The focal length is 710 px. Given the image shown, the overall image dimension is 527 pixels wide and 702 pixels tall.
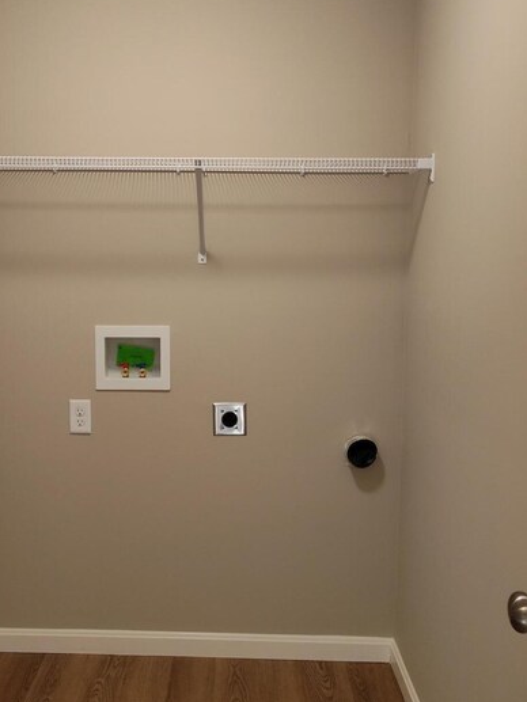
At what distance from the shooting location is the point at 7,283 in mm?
2490

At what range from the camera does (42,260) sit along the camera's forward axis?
2484mm

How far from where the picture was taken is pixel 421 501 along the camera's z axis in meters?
2.37

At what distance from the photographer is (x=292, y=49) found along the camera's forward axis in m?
2.44

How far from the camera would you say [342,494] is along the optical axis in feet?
8.70

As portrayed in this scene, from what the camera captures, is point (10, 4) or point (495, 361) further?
point (10, 4)

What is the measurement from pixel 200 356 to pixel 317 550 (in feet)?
2.79

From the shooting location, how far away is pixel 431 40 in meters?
2.25

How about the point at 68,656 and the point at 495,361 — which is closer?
the point at 495,361

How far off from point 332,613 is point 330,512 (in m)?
0.39

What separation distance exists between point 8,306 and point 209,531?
3.66 ft

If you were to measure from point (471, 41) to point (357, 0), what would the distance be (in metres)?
0.72

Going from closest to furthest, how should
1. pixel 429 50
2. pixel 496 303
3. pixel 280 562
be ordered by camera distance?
pixel 496 303, pixel 429 50, pixel 280 562

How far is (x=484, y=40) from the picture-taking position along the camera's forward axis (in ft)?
5.85

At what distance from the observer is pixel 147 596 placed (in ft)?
8.76

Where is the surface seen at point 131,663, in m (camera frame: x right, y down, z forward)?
(-0.50, 1.17, 2.63)

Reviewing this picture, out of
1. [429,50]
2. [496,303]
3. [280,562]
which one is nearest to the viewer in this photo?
[496,303]

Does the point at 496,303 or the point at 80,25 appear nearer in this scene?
the point at 496,303

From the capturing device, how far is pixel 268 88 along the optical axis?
2.45 m

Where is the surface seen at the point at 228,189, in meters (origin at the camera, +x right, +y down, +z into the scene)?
(-0.12, -0.57, 2.48)

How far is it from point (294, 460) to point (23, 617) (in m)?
1.20

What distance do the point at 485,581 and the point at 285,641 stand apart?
3.83 feet

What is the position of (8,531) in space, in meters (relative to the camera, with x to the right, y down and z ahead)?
(-0.96, 0.68, 2.61)
